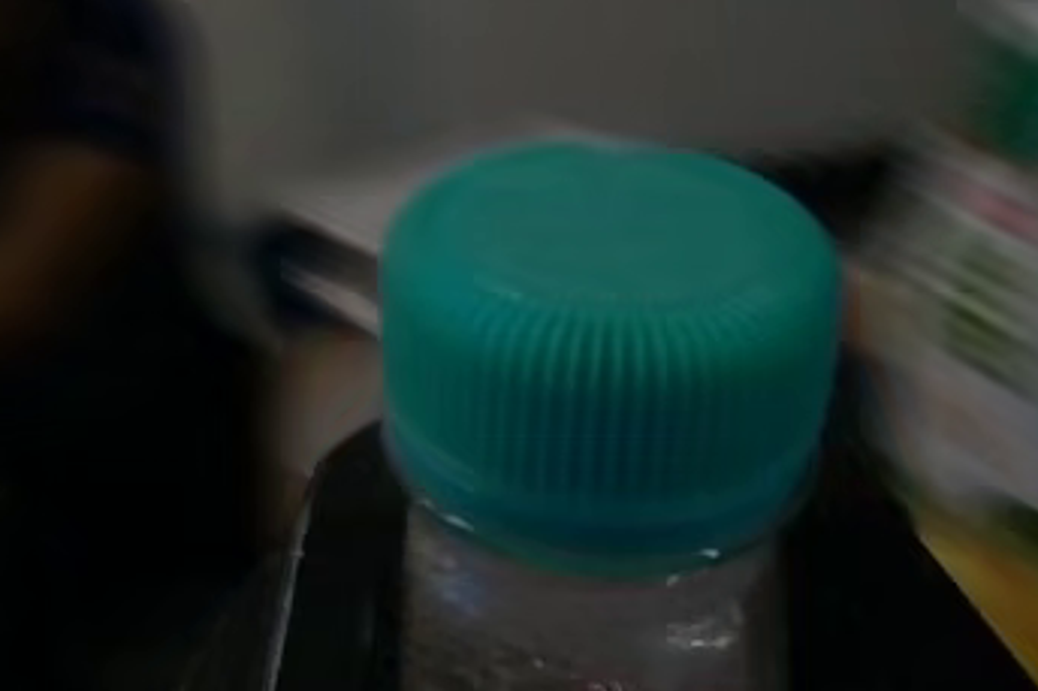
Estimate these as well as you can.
**Tell me the width of the green ribbed cap at pixel x=611, y=318 in the real world.**
2.6 cm

**distance camera the green ribbed cap at pixel x=611, y=318**
6.5 cm

